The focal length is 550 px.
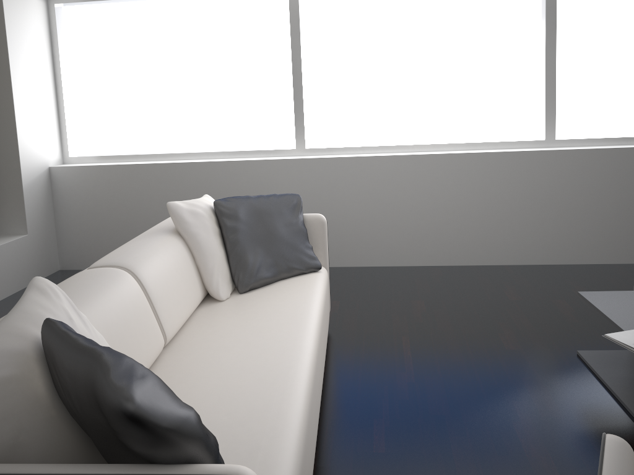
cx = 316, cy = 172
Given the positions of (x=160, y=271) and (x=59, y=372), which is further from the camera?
(x=160, y=271)

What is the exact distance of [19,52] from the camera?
4.14 metres

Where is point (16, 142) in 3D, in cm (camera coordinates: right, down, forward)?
(-225, -22, 409)

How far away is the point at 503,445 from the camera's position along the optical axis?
1.98m

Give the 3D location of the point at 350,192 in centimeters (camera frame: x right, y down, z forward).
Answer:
(26, 15, 422)

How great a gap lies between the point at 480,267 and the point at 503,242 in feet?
0.86

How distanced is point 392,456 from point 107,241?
10.7ft

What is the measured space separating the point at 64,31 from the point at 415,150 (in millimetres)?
3192

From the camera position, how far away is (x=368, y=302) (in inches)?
138

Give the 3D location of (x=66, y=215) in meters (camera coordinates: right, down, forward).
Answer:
(-2.07, 0.36, 4.50)

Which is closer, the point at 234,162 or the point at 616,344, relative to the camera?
the point at 616,344

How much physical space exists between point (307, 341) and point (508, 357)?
1175 millimetres

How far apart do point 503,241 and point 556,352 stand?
4.95 feet

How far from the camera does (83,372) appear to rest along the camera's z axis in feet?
3.33

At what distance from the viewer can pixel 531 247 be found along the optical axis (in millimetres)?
4121

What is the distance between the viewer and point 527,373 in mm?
2502

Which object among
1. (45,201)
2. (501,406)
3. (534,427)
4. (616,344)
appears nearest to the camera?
(534,427)

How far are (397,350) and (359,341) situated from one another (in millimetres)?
221

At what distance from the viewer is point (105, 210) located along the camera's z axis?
14.6 ft

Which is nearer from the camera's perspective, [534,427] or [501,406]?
[534,427]

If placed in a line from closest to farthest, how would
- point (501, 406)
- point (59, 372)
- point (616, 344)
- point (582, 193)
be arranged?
point (59, 372), point (501, 406), point (616, 344), point (582, 193)

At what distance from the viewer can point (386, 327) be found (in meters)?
3.09

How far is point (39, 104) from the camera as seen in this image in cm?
436
